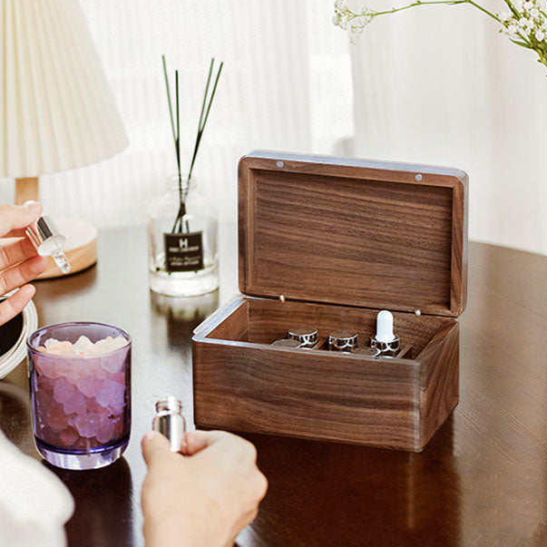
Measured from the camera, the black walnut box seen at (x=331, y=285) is 4.5 feet away.
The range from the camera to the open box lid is 4.5 feet.
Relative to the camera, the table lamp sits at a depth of 5.2 feet.
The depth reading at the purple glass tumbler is 4.0 feet.
